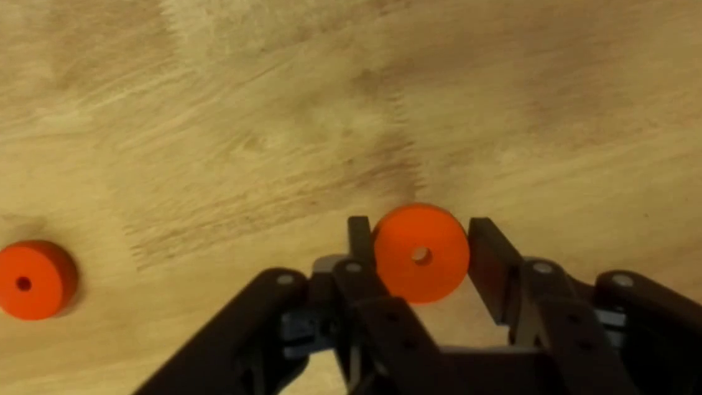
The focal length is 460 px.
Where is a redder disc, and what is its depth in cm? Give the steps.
Position in the image: (39, 279)
Edge pixels: (33, 240), (33, 320)
Apparent size = 320 − 240 = 80 px
Physical size ≈ 3.7 cm
Distance from the camera = focal length × physical size / apparent size = 460 × 3.7 / 80 = 21.3 cm
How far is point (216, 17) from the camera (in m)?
0.187
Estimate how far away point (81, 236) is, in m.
0.208
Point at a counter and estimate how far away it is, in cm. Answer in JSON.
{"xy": [247, 124], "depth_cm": 19.4}
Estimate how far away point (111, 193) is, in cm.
20.4
